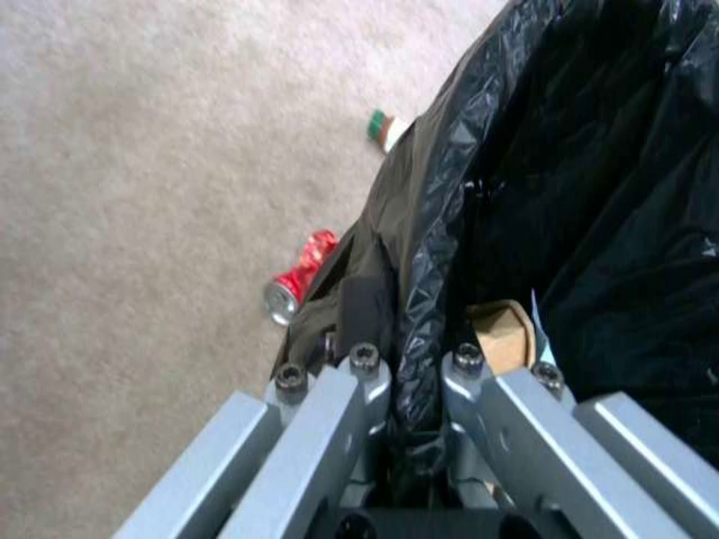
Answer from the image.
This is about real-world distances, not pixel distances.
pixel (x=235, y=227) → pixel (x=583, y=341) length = 0.449 metres
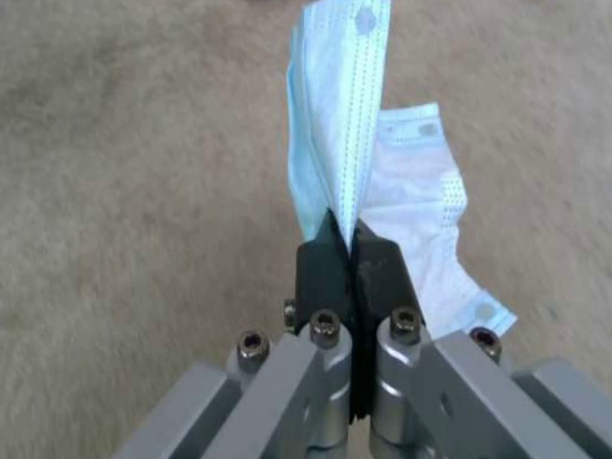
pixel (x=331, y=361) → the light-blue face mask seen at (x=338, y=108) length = 0.070 metres
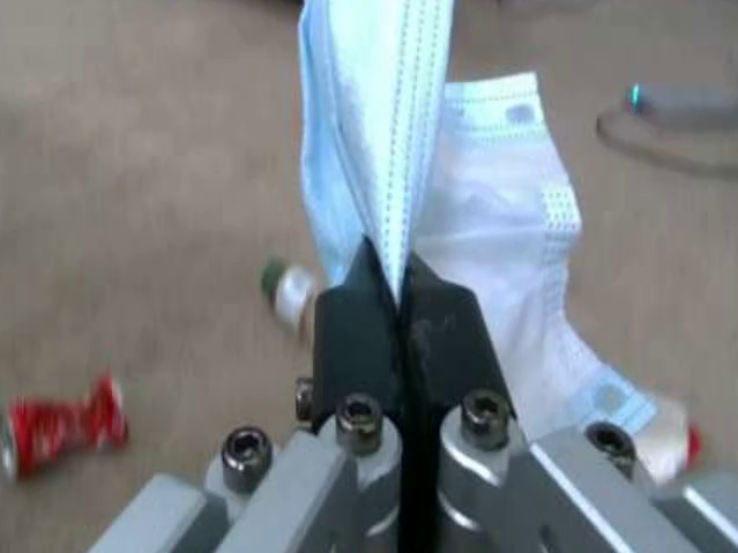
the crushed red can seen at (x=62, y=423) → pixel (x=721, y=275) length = 0.981 metres
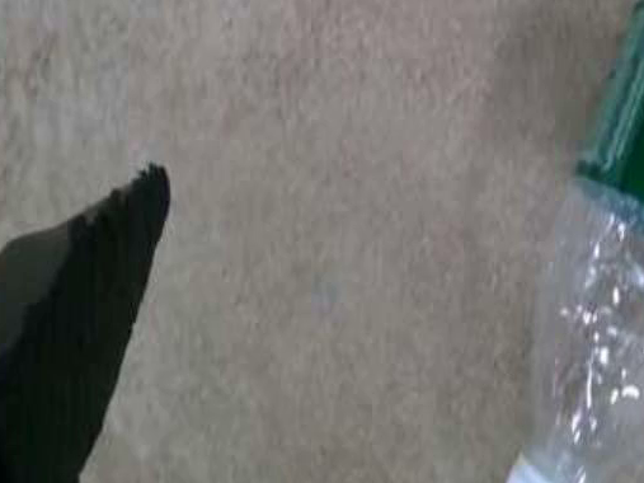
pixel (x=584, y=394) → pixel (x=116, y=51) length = 0.219 metres
